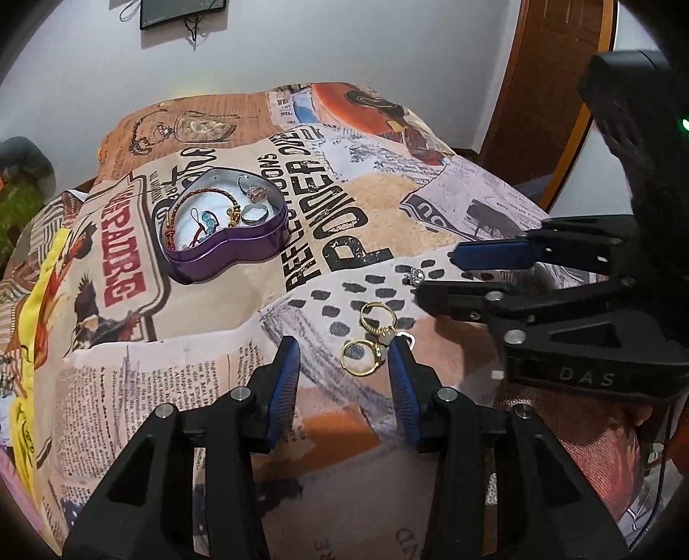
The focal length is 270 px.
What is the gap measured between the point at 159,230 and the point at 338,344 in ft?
0.66

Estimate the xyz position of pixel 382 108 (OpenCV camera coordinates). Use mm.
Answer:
(94, -423, 560)

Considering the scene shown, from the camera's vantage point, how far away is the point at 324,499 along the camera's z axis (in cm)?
6.8

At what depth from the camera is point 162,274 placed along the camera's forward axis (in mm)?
173

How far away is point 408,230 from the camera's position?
0.607 ft

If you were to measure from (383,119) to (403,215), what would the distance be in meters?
0.47

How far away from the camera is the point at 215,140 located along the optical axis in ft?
1.28

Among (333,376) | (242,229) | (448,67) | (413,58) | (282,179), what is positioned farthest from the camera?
(448,67)

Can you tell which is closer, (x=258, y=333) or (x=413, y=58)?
(x=258, y=333)

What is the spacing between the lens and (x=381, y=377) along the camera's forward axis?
0.11 meters

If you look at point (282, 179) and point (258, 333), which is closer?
point (258, 333)

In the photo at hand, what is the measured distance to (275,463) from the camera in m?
0.08

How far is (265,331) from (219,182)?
0.15 m

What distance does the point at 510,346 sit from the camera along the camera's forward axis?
0.227 ft

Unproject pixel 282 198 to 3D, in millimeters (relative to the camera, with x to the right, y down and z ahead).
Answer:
(-48, -61, 192)

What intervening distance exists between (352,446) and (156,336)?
0.14 m

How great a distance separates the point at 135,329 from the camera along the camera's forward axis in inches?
5.30
